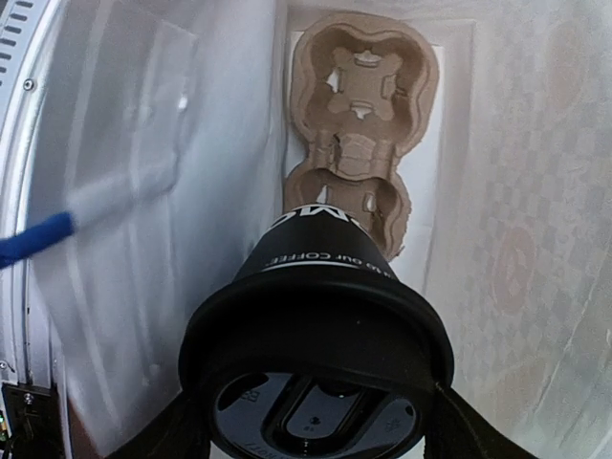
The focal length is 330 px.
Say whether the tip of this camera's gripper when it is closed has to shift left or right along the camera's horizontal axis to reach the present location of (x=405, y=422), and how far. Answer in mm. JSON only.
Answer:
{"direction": "right", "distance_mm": 25}

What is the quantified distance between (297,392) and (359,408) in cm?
1.8

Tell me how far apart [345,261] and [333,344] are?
0.025 meters

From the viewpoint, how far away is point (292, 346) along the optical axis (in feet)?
0.229

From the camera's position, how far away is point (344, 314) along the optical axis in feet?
0.261

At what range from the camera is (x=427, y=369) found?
8.0 cm

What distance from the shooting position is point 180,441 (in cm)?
6.6

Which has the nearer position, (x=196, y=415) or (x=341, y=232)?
(x=196, y=415)

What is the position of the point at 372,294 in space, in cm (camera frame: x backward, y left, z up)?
(-8.0, -1.6, -1.7)

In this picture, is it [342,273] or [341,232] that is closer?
[342,273]

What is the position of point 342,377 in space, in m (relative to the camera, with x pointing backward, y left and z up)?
(-0.066, -0.007, -0.033)

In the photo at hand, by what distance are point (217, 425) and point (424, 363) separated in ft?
0.200

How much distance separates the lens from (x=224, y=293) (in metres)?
0.080

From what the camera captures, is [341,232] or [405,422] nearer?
[405,422]

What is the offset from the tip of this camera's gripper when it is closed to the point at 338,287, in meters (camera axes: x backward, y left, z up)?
(0.013, -0.005, 0.040)

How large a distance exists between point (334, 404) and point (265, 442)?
0.088ft

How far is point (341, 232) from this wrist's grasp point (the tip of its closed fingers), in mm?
60

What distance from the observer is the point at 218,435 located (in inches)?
3.13

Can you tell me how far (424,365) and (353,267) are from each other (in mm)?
34

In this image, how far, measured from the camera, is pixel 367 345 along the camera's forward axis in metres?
0.073

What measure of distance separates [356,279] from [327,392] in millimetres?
30

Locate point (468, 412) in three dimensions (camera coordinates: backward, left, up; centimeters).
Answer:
(-6.5, -3.9, -4.6)

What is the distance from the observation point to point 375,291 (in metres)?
0.080

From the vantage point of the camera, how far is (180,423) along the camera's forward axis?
0.217 feet
